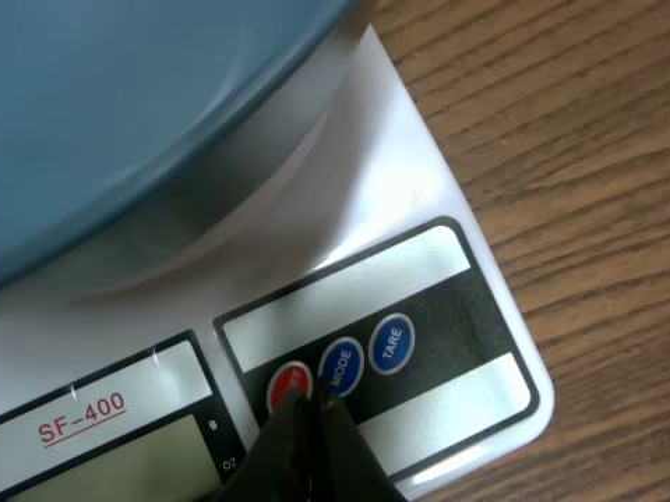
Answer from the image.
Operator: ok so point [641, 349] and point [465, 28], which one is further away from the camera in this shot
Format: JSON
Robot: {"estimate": "point [465, 28]"}
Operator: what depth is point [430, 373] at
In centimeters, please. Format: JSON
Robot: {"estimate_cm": 11.6}
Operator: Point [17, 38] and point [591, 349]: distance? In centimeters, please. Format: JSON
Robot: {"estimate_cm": 17.8}
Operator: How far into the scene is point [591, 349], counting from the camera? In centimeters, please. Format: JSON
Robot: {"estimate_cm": 13.5}
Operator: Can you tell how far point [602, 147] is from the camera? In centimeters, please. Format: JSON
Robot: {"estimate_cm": 14.7}
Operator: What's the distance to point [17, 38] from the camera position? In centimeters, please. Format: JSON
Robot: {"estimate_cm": 11.1}
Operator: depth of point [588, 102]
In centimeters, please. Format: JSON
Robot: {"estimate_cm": 15.0}
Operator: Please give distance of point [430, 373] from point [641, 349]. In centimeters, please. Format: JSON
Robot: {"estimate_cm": 6.8}
